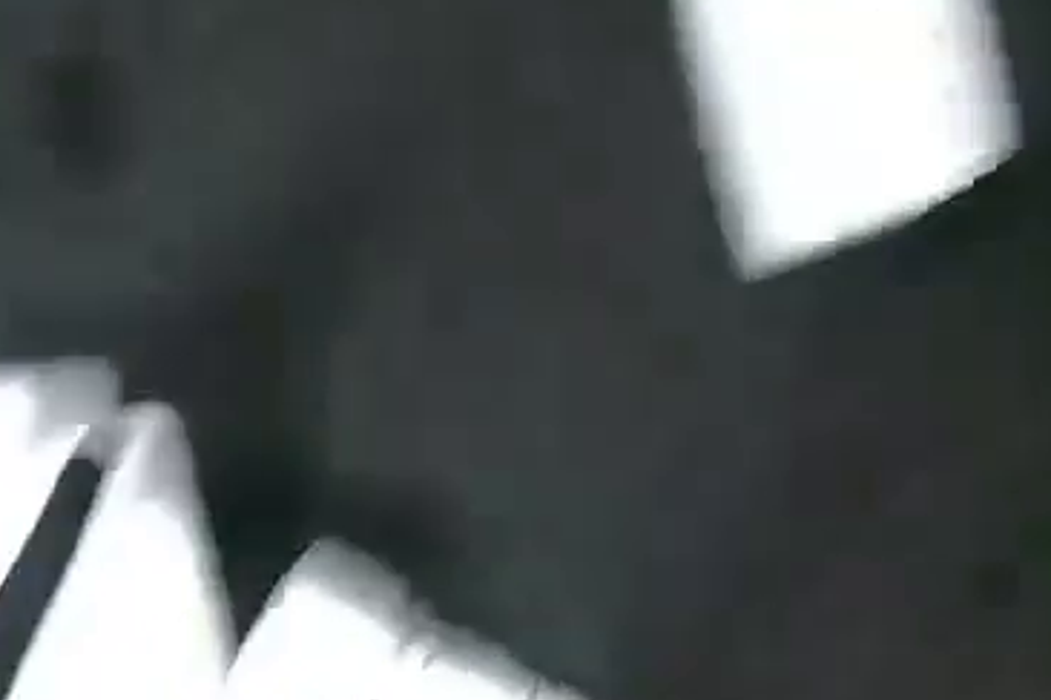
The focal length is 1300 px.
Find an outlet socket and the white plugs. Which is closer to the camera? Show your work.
Outlet socket: pixel (842, 73), depth ~ 19.2 cm
White plugs: pixel (153, 621), depth ~ 22.6 cm
Compare the depths: 19.2 < 22.6
Answer: outlet socket
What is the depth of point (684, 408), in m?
0.220
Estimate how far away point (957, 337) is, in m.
0.214
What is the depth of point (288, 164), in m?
0.220
